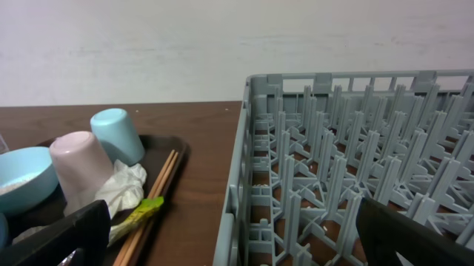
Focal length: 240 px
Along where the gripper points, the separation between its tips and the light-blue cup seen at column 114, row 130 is 26.4 cm.
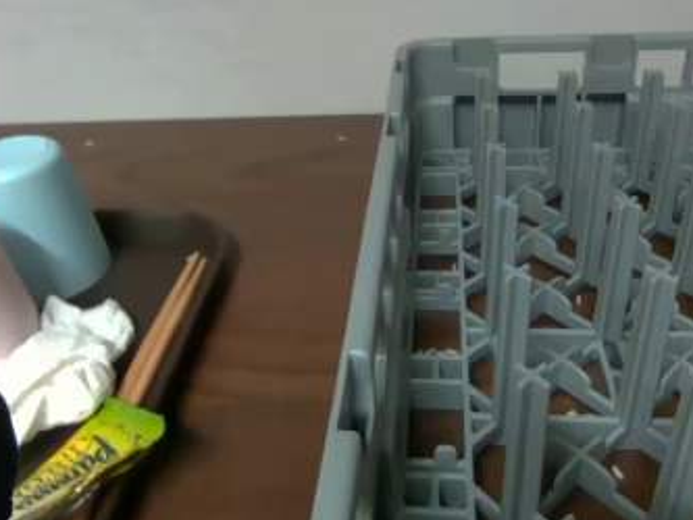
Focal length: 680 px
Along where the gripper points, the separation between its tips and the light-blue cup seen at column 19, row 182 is 26.4 cm.
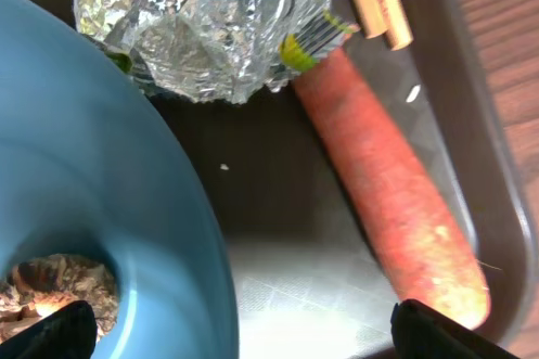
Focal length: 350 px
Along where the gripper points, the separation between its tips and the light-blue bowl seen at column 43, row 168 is 5.2 cm.
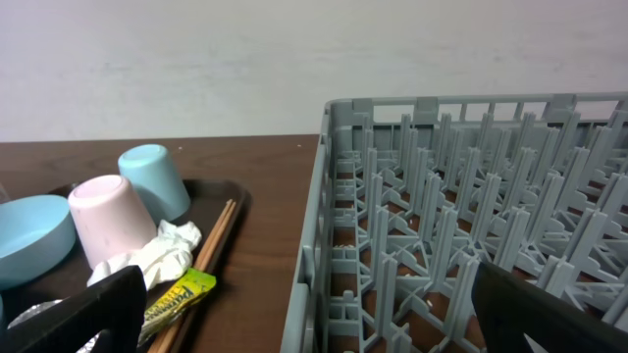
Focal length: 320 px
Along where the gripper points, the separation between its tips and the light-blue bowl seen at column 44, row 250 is 18.4 cm.
